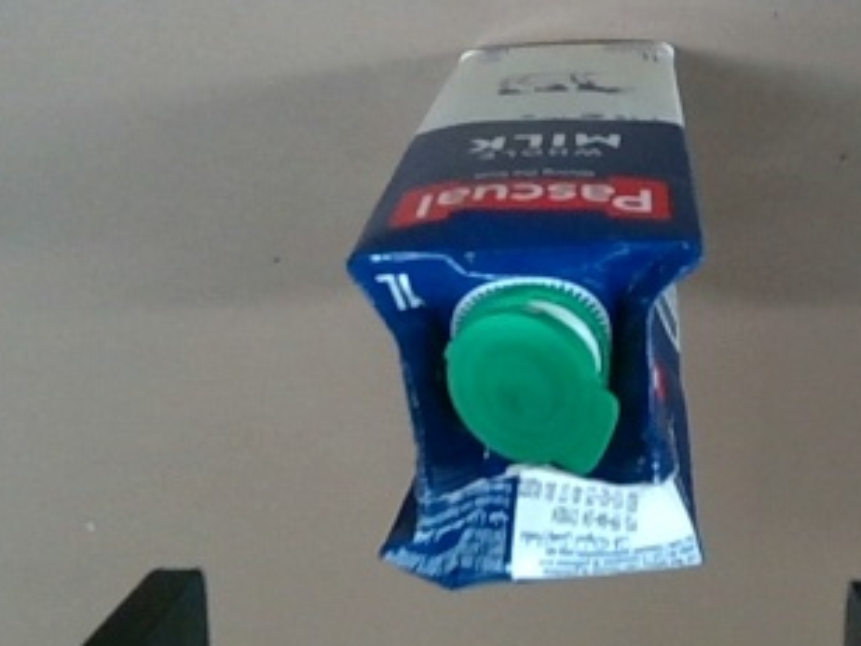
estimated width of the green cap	1.2 inches
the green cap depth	7.8 inches
